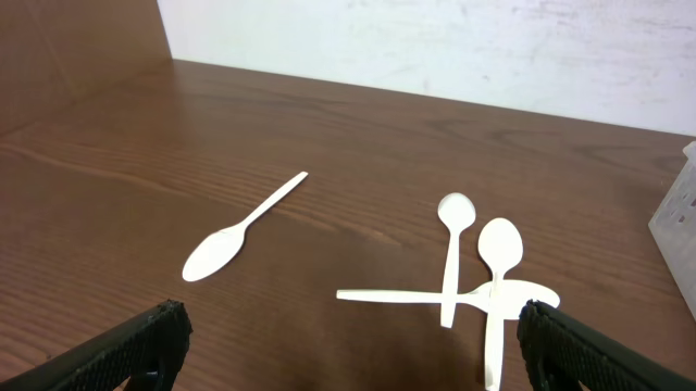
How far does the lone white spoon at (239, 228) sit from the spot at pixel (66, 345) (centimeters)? roughly 14.7 centimeters
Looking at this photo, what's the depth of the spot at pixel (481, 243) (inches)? It's 12.6 inches away.
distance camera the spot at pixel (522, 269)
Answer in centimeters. About 30.4 centimeters.
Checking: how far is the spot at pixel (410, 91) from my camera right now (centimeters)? Around 59.0 centimeters.
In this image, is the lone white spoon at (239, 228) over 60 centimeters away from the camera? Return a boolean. False
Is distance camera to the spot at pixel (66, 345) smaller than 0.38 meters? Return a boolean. True
